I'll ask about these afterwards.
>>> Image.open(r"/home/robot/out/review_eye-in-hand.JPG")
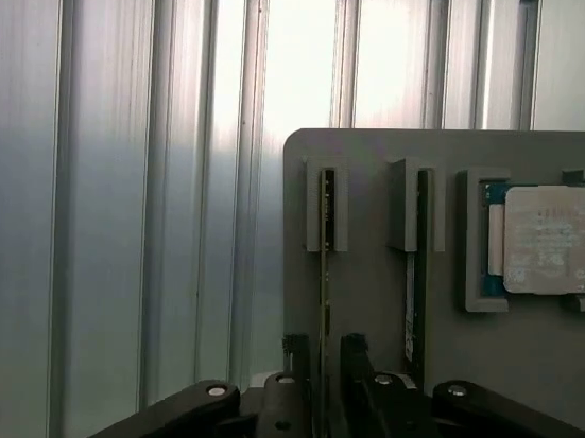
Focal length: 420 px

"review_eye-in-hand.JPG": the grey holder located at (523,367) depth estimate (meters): 0.177
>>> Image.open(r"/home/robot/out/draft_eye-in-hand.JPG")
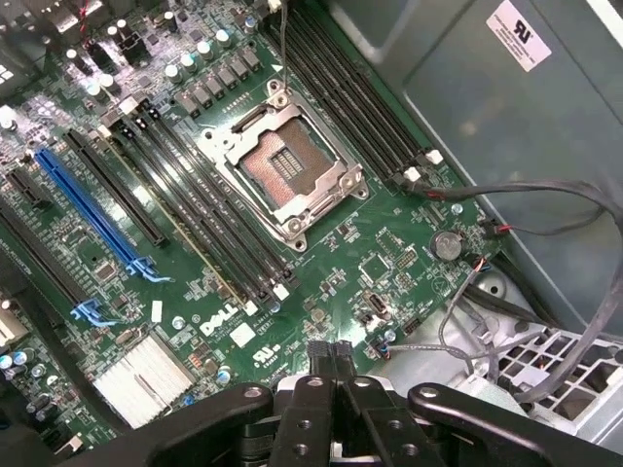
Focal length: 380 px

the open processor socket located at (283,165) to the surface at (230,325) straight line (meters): 0.111
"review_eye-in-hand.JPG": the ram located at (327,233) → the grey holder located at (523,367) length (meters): 0.106
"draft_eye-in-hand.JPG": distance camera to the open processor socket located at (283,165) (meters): 0.258
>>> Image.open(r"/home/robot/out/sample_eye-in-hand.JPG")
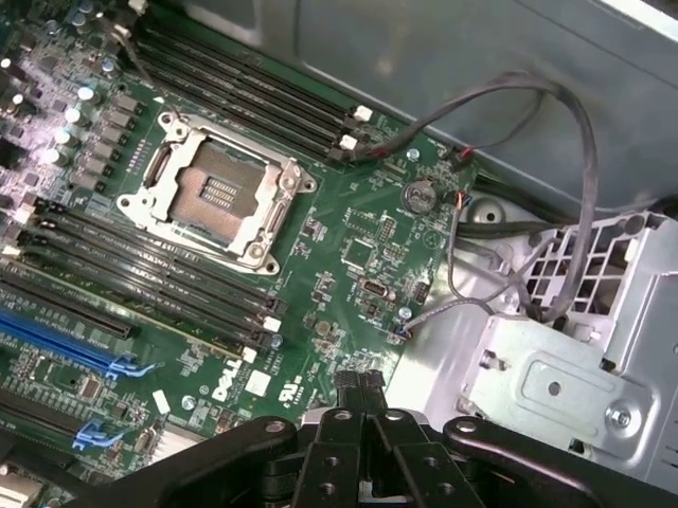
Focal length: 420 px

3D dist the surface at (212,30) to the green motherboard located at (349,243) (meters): 0.159
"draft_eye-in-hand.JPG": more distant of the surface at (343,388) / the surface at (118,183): surface at (118,183)
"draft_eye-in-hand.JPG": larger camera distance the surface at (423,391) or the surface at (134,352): surface at (134,352)
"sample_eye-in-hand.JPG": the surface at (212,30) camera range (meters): 0.258
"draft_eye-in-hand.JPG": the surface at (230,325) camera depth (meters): 0.251
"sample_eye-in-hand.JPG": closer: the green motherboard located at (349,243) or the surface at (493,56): surface at (493,56)
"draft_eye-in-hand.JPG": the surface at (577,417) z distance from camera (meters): 0.200
